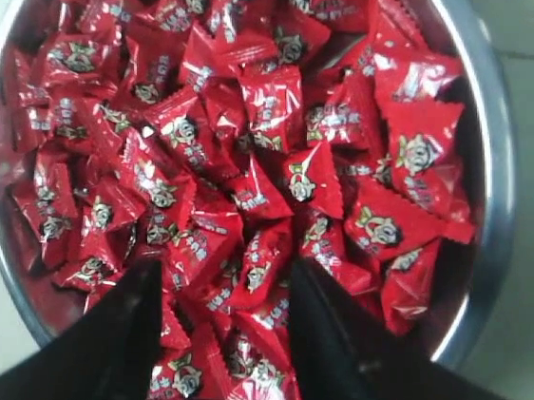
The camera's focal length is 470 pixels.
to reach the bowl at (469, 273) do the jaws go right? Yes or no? yes
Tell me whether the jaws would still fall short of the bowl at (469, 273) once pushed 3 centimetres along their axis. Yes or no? no
